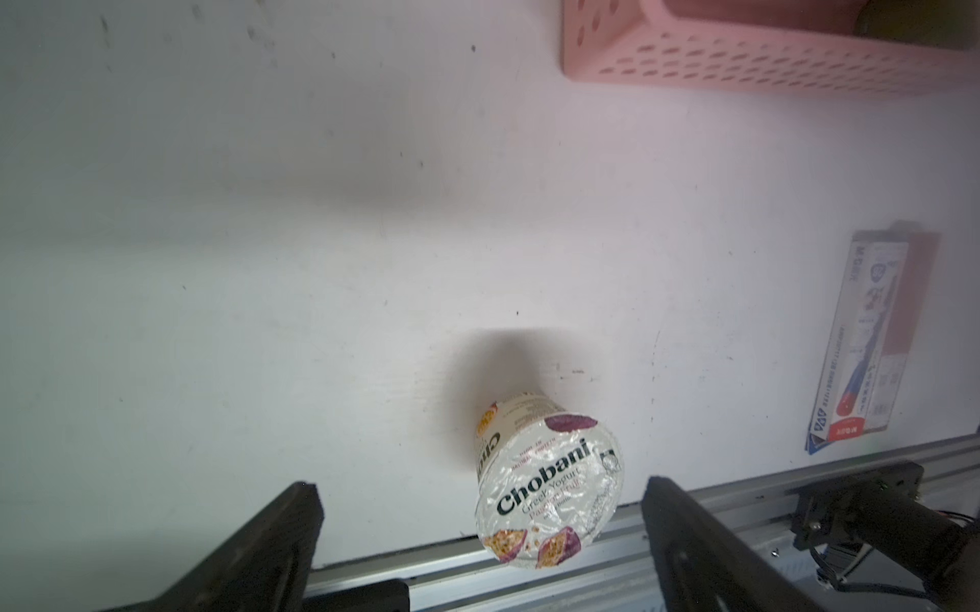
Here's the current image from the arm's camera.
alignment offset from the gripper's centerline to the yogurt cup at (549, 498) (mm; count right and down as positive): [38, 99]
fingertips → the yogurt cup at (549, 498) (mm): 126
